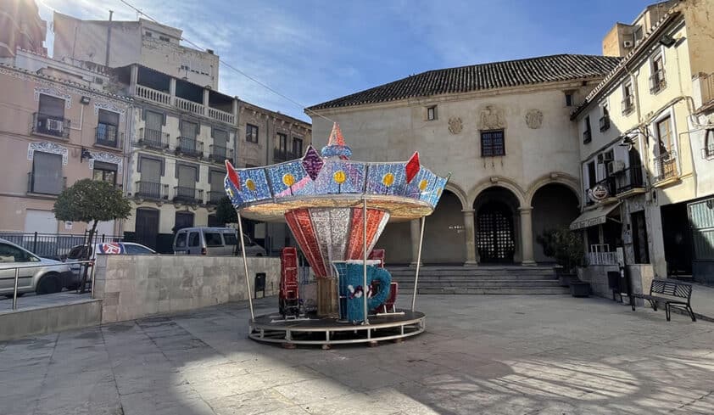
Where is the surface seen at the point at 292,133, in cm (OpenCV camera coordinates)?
(-514, -585, 3366)

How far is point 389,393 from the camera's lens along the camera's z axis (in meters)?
4.49

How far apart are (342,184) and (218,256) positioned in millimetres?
8127

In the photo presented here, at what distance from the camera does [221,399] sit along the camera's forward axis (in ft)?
14.5

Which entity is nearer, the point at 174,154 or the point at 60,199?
the point at 60,199

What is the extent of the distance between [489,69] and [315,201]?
19.9m

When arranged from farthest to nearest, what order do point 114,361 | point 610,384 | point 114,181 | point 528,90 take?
point 114,181
point 528,90
point 114,361
point 610,384

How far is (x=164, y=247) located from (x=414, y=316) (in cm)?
2053

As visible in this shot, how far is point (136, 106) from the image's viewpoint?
24.7 meters

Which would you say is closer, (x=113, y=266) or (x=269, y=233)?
(x=113, y=266)

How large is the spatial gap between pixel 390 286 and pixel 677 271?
40.1 feet

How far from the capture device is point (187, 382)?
199 inches

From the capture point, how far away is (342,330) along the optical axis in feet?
22.6

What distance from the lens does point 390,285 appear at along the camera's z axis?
8.05 meters

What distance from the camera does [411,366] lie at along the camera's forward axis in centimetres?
558

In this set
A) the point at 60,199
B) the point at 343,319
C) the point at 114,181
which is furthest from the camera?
the point at 114,181

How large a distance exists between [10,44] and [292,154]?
1775 centimetres

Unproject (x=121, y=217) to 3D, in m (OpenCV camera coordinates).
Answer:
(-9.15, 0.40, 16.50)

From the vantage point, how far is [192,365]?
5.88 m

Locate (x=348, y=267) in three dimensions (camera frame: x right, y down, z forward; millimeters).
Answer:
(-156, 1054, 7430)

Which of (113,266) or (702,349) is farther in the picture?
(113,266)

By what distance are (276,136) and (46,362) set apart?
27305 millimetres

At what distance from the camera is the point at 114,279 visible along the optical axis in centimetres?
1019
